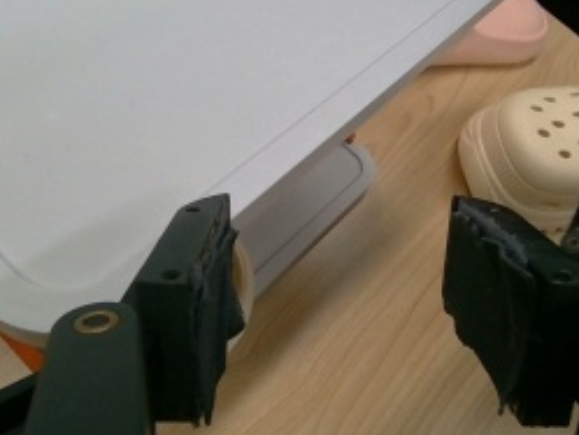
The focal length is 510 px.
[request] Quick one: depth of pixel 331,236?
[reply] 13.0 inches
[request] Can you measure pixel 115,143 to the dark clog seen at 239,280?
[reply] Not in frame
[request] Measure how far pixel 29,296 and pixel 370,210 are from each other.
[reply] 10.6 inches
